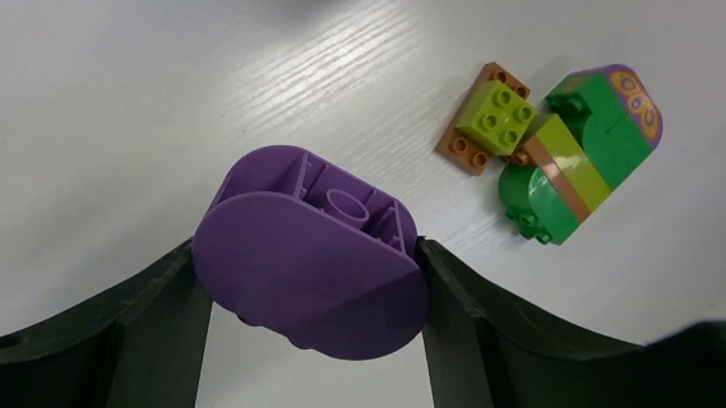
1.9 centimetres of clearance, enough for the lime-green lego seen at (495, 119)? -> no
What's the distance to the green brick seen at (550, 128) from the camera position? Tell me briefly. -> Close to 28.9 centimetres.
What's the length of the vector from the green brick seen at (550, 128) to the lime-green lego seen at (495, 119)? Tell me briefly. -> They're about 3.6 centimetres apart.
